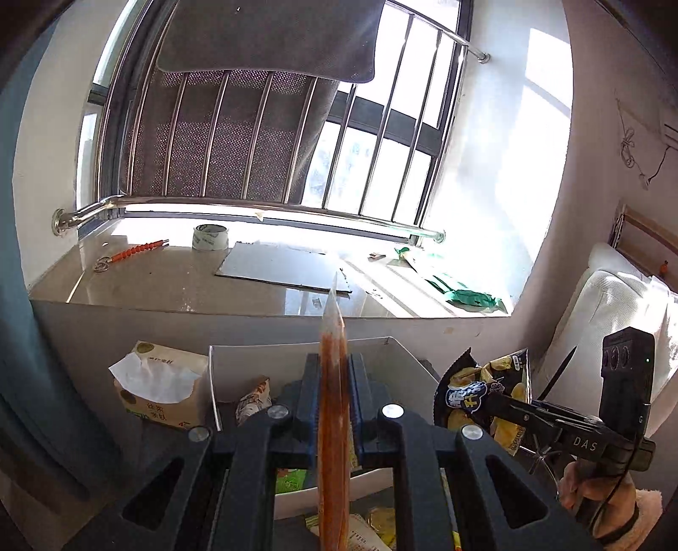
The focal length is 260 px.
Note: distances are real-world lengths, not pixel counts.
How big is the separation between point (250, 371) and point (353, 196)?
662mm

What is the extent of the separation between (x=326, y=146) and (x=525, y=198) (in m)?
0.634

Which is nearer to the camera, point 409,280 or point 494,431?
point 494,431

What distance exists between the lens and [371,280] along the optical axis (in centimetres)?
62.4

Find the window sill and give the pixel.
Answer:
(178,280)

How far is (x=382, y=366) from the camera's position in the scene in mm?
442

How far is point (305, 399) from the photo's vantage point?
0.082 metres

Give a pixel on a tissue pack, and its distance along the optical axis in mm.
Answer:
[157,382], 267 mm

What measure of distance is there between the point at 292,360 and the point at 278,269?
9.74 inches

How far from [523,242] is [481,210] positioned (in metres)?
0.212

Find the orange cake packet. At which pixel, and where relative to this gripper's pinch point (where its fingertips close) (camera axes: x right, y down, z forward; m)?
[334,403], offset (0.000, 0.010, -0.031)

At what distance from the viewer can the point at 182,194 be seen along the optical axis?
64.1 cm

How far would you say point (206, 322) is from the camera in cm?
36.8

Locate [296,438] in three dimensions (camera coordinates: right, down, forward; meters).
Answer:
(-0.011, 0.043, 0.068)

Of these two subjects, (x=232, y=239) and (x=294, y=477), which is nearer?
(x=294, y=477)

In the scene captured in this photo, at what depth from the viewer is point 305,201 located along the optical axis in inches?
31.22

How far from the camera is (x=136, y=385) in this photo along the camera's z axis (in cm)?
24.1

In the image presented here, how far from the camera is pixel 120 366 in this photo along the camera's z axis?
0.780ft

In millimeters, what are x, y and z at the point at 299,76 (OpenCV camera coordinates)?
(-99, -629, 555)

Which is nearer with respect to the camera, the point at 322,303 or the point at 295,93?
the point at 322,303
